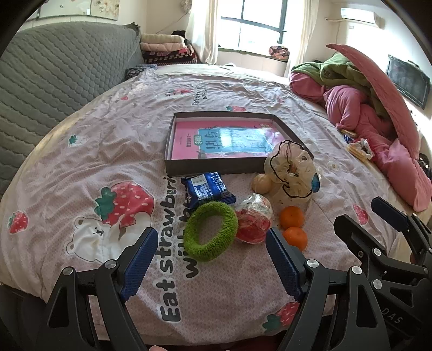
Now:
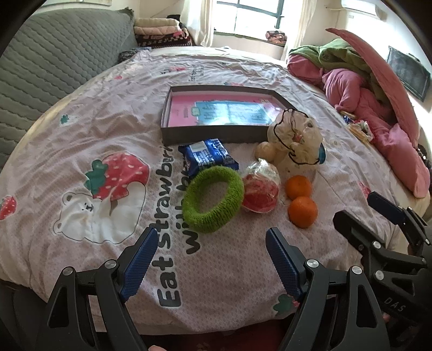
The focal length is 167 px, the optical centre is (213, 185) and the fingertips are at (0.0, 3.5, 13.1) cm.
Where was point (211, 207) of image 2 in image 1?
[208, 239]
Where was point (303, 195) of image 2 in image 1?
[295, 225]
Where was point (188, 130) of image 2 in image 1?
[190, 162]
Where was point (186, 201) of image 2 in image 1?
[187, 232]
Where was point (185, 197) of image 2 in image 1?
[186, 228]
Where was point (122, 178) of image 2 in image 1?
[130, 208]
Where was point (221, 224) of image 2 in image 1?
[216, 255]
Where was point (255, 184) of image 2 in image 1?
[248, 219]
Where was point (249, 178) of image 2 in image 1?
[243, 213]
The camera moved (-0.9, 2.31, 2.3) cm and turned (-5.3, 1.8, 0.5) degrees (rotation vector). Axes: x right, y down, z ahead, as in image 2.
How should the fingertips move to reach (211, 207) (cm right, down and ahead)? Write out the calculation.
Same point in image 1: (208, 239)
Lens distortion: too large to triangulate
Depth by eye ≈ 19.9 cm
Right of the camera = (x - centre x) × depth / focal length = (211 - 213) × 19.9 / 167 = -0.2 cm
Down from the camera = (y - centre y) × depth / focal length = (207 - 185) × 19.9 / 167 = 2.6 cm
Offset = (right, down, depth) - fingertips = (-0.2, 2.6, 19.9) - (0.0, 3.5, 13.1) = (-0.2, -0.9, 6.8) cm
Between the fingers? no
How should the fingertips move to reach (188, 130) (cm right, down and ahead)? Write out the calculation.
Same point in image 1: (190, 162)
Lens distortion: too large to triangulate
Depth by eye ≈ 24.9 cm
Right of the camera ≈ -3.8 cm
Down from the camera ≈ -8.5 cm
Offset = (right, down, depth) - fingertips = (-3.8, -8.5, 24.9) - (0.0, 3.5, 13.1) = (-3.8, -12.0, 11.8) cm
Between the fingers? no
